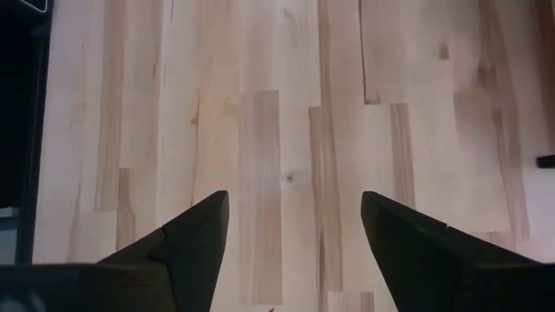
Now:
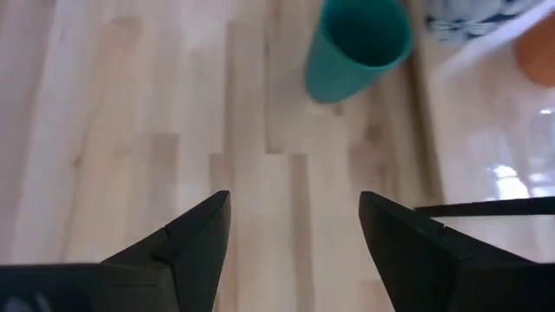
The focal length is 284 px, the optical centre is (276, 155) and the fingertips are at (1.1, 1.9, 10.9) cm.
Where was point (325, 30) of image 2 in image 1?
out of view
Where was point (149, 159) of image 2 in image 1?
[253, 117]
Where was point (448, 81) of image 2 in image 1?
out of view
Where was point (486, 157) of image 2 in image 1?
out of view
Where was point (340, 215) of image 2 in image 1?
[447, 169]
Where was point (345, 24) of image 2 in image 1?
out of view
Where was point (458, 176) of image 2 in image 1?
out of view
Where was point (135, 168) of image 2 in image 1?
[242, 125]
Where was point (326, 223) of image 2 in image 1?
[431, 178]
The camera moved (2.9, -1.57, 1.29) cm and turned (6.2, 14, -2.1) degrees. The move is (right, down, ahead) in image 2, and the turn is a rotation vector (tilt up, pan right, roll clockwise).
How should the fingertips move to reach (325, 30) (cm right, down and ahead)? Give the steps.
In image 1: out of view, so can't triangulate
Estimated depth ≈ 22.2 cm
Right of the camera = (x - centre x) · depth / focal length = (325 - 276) · 22.2 / 284 = 3.8 cm
Down from the camera = (y - centre y) · depth / focal length = (30 - 155) · 22.2 / 284 = -9.8 cm
Offset = (right, down, depth) - fingertips = (3.8, -9.8, 22.2) - (1.1, 1.9, 10.9) = (2.7, -11.7, 11.3) cm
Between the fingers? no
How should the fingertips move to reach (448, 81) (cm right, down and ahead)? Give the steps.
In image 1: out of view, so can't triangulate
Estimated depth ≈ 29.1 cm
Right of the camera ≈ 17.9 cm
Down from the camera ≈ -7.6 cm
Offset = (right, down, depth) - fingertips = (17.9, -7.6, 29.1) - (1.1, 1.9, 10.9) = (16.8, -9.5, 18.2) cm
Between the fingers? no
